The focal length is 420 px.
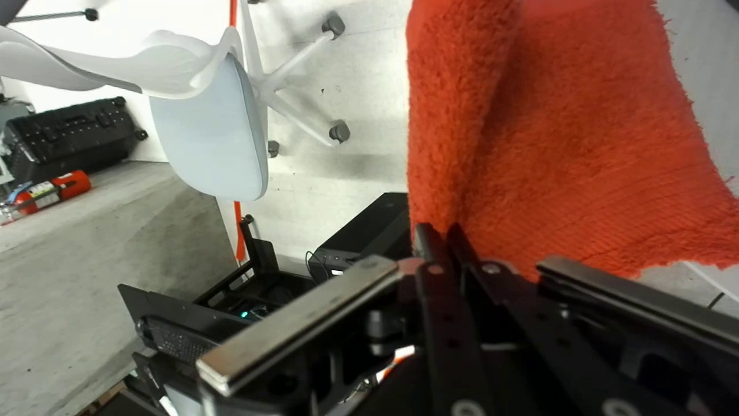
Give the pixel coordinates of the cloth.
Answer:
(577,145)

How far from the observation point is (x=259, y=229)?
6.930ft

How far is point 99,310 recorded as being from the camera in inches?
69.54

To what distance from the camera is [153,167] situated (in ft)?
7.253

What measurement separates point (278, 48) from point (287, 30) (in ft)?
0.265

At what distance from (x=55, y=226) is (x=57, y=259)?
0.127 m

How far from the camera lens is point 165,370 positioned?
1.612 meters

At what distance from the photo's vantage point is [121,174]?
218.1 cm

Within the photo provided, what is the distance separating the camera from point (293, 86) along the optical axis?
1601mm

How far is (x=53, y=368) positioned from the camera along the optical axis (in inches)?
64.86

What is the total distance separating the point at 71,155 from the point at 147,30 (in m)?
0.711

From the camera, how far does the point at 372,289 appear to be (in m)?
0.114

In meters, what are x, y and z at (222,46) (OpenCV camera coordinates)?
(-0.384, -0.426, 1.115)

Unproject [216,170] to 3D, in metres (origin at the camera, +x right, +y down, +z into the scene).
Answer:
(-0.486, -0.121, 1.351)

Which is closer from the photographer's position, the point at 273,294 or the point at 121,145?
the point at 273,294

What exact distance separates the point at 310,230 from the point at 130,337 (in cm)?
92.4

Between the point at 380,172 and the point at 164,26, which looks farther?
the point at 164,26
